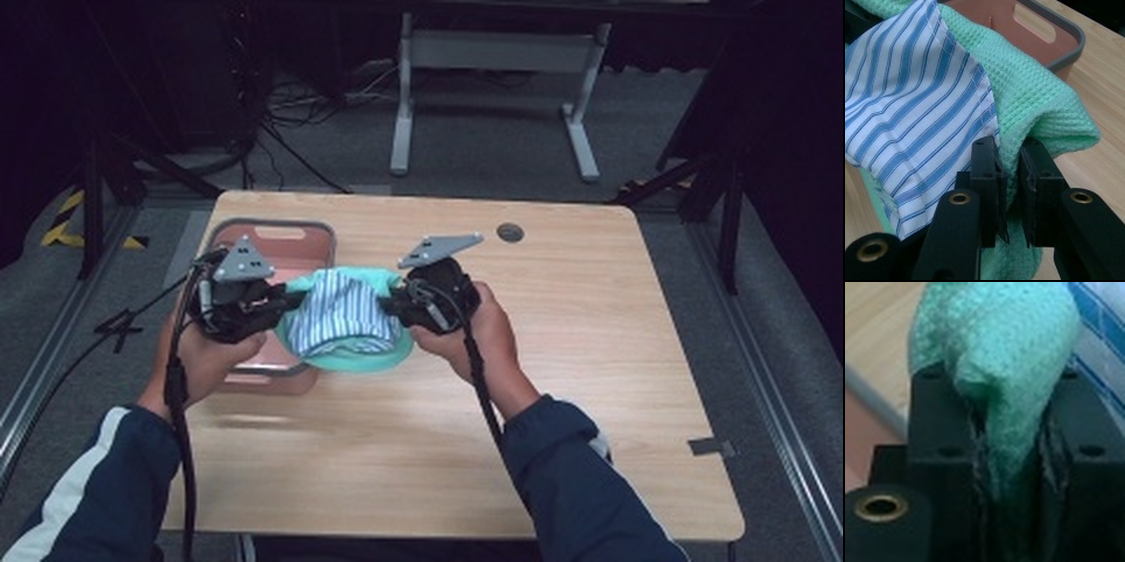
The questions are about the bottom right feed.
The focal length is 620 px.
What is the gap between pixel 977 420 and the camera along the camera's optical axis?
0.307 feet

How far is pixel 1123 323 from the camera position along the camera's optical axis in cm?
10.7

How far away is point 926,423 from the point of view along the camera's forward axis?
89 mm

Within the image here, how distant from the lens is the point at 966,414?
9.1 cm

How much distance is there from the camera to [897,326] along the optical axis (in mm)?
351

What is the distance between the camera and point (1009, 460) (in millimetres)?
93

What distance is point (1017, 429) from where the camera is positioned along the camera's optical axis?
9.1cm

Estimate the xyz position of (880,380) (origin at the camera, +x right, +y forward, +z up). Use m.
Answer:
(-0.056, 0.331, 0.022)

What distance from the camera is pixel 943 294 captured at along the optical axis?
0.363 ft

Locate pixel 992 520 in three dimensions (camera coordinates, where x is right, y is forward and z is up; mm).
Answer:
(1, 94, -15)

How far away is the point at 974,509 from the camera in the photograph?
0.268ft
